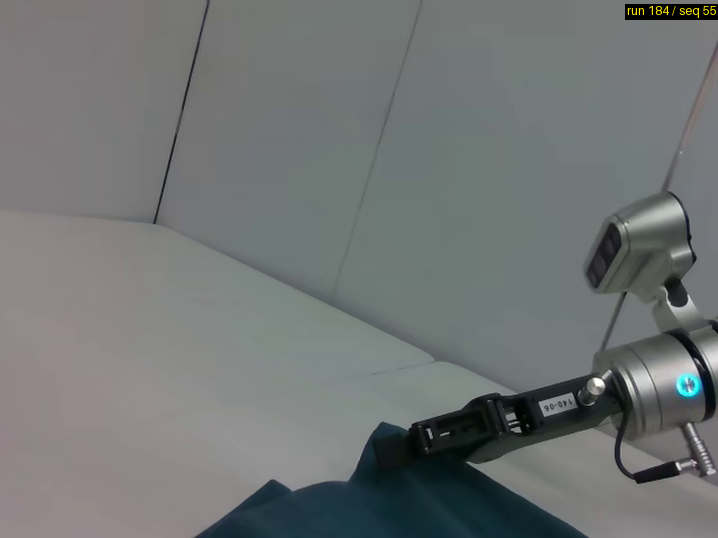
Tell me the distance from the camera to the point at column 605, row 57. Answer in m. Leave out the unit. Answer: 0.826
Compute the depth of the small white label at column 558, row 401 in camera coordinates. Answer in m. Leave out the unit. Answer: 0.460
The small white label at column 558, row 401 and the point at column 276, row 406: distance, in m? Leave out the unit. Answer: 0.248
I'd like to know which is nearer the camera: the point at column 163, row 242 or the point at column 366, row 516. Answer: point at column 366, row 516
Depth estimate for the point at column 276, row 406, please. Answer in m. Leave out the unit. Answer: 0.599
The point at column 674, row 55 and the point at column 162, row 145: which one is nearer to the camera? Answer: point at column 674, row 55
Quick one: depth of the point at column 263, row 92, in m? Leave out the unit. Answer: 1.091
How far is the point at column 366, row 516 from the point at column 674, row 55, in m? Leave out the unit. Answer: 0.640
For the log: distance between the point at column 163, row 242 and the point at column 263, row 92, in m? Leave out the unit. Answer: 0.287
